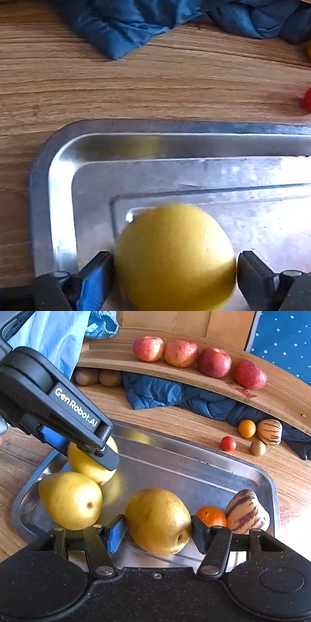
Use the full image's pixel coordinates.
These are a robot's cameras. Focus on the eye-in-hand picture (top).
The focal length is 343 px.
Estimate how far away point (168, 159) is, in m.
0.209
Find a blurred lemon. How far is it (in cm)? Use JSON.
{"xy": [176, 260], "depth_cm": 12.5}
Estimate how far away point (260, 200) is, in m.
0.220
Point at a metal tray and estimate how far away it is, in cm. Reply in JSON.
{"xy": [54, 152], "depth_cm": 17.4}
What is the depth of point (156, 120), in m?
0.204
